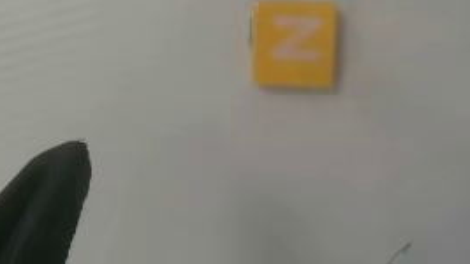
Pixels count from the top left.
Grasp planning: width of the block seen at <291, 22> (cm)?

3.0

